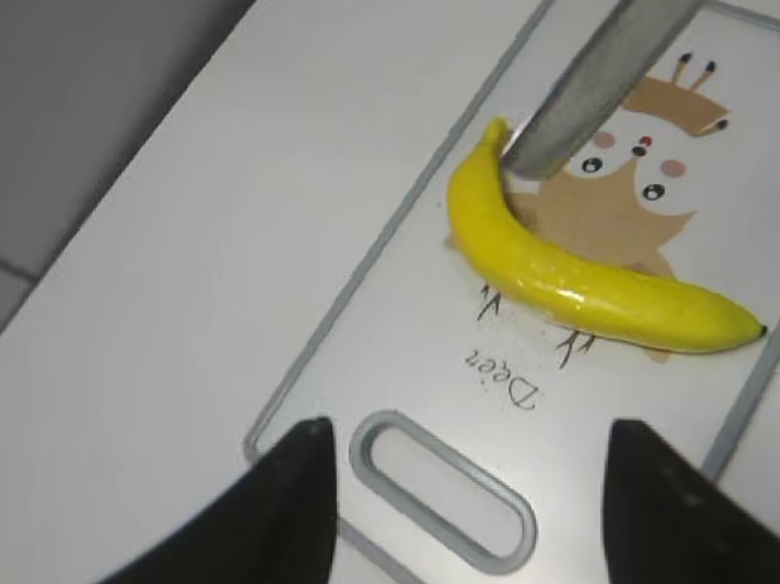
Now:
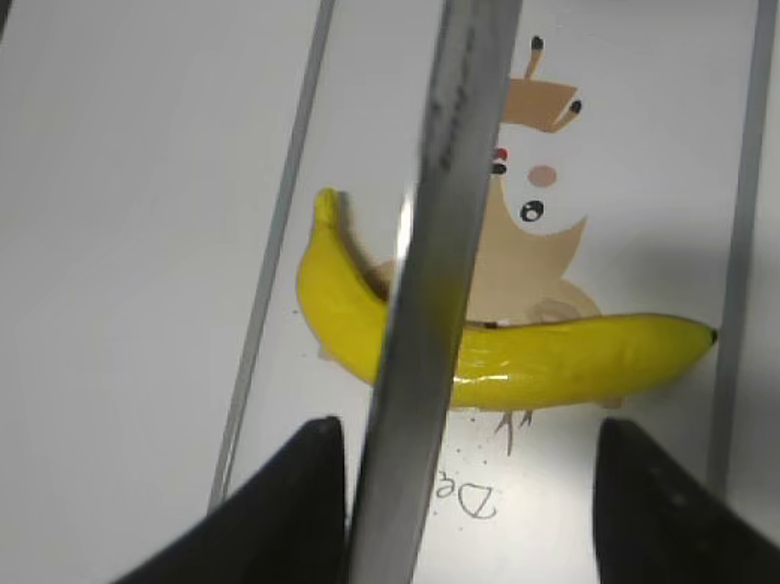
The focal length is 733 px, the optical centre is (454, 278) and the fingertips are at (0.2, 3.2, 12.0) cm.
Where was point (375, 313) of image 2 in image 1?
[503, 217]
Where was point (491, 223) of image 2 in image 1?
[616, 189]
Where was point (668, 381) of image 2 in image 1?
[712, 352]
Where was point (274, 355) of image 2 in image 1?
[411, 234]
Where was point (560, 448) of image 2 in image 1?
[603, 379]
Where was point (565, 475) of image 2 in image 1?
[600, 399]
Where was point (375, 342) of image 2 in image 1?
[496, 236]
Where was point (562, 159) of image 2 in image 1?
[694, 160]
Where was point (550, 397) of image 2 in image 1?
[611, 326]
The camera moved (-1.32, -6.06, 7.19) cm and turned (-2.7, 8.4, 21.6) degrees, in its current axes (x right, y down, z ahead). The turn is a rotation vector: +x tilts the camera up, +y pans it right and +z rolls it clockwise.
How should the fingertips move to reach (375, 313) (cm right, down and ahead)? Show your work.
Same point in image 1: (503, 217)
Lens distortion: small
Corrected for the turn = (503, 217) rotated by (2.7, -8.4, -21.6) degrees = (365, 189)
Parallax in y = 189 - 313 = -124 px
Pixels from centre = 189 - 278 = -89 px
Depth = (focal length * move down - pixels from centre * move ahead) / parallax = (733 * (-6.06) - (-89) * 7.19) / (-124) = (-4441.98 - (-639.91)) / (-124) = -3802.07 / (-124) = 30.7 cm
Right of the camera = (x - centre x) * depth / focal length = (375 - 454) * 30.7 / 733 = -3.3 cm
Down from the camera = (y - centre y) * depth / focal length = (313 - 278) * 30.7 / 733 = 1.5 cm
Offset = (right, down, depth) - fingertips = (-3.3, 1.5, 30.7) - (0.2, 3.2, 12.0) = (-3.5, -1.7, 18.7) cm
Between the fingers? no
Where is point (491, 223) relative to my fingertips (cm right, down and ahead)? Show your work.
Same point in image 1: (616, 189)
Lens distortion: small
Corrected for the turn = (616, 189) rotated by (2.7, -8.4, -21.6) degrees = (460, 123)
Parallax in y = 123 - 223 = -100 px
Pixels from centre = 123 - 278 = -155 px
Depth = (focal length * move down - pixels from centre * move ahead) / parallax = (733 * (-6.06) - (-155) * 7.19) / (-100) = (-4441.98 - (-1114.45)) / (-100) = -3327.53 / (-100) = 33.3 cm
Right of the camera = (x - centre x) * depth / focal length = (491 - 454) * 33.3 / 733 = 1.7 cm
Down from the camera = (y - centre y) * depth / focal length = (223 - 278) * 33.3 / 733 = -2.5 cm
Offset = (right, down, depth) - fingertips = (1.7, -2.5, 33.3) - (0.2, 3.2, 12.0) = (1.5, -5.7, 21.3) cm
Between the fingers? no
